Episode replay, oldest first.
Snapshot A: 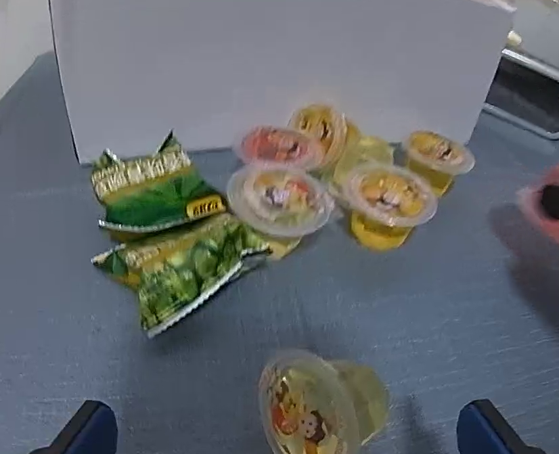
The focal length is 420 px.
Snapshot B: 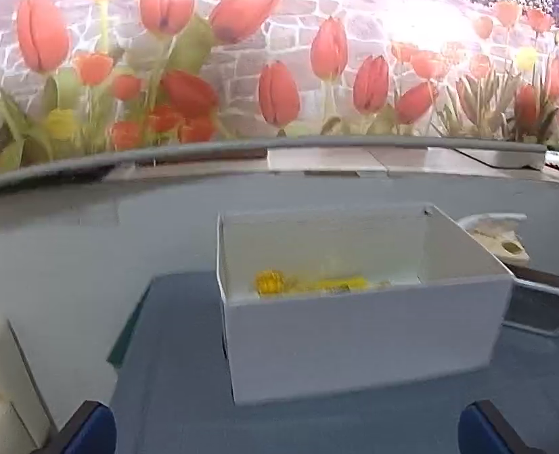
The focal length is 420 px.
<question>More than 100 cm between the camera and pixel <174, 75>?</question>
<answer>No.</answer>
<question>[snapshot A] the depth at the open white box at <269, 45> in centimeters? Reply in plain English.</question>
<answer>The estimated depth of the open white box at <269, 45> from the camera is 22.1 cm.</answer>
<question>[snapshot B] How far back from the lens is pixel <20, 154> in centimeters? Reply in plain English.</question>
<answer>Pixel <20, 154> lies at roughly 56.3 cm from the camera.</answer>
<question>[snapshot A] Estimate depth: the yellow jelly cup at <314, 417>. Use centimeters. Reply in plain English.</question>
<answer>The estimated depth of the yellow jelly cup at <314, 417> from the camera is 11.7 cm.</answer>
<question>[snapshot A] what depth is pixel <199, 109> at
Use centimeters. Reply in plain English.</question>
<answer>Pixel <199, 109> is at a depth of 24.2 cm.</answer>
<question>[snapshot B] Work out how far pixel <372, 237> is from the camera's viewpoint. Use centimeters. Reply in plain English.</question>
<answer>The estimated depth of pixel <372, 237> from the camera is 55.7 cm.</answer>
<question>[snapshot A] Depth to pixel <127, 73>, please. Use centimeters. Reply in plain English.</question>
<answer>The range from the camera to pixel <127, 73> is 21.3 cm.</answer>
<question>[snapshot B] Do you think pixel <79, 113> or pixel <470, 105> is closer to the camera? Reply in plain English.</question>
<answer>Of pixel <79, 113> and pixel <470, 105>, the one in front from the camera's view is pixel <79, 113>.</answer>
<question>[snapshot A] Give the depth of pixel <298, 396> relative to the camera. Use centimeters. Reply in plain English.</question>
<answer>From the lens, pixel <298, 396> is about 12.1 cm away.</answer>
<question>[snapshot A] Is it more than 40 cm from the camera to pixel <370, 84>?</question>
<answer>No.</answer>
